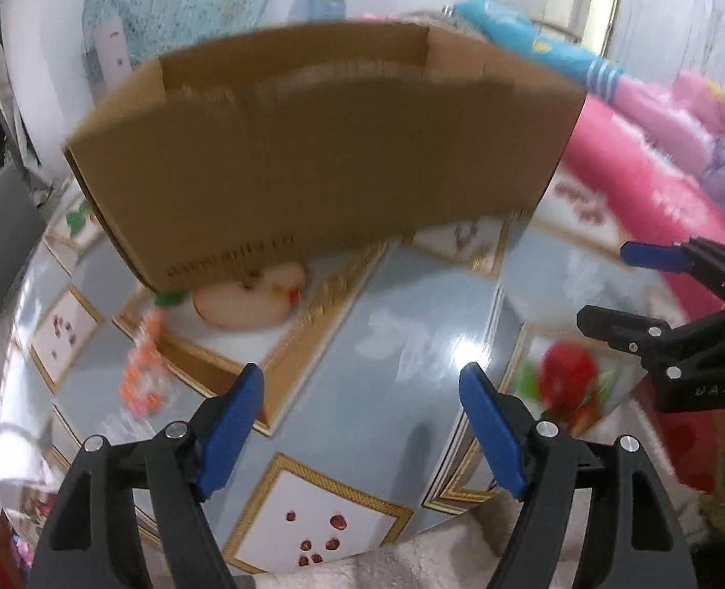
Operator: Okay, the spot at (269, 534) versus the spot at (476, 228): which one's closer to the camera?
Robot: the spot at (269, 534)
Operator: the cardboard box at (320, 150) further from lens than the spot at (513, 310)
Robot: no
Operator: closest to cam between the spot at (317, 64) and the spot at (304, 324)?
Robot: the spot at (304, 324)
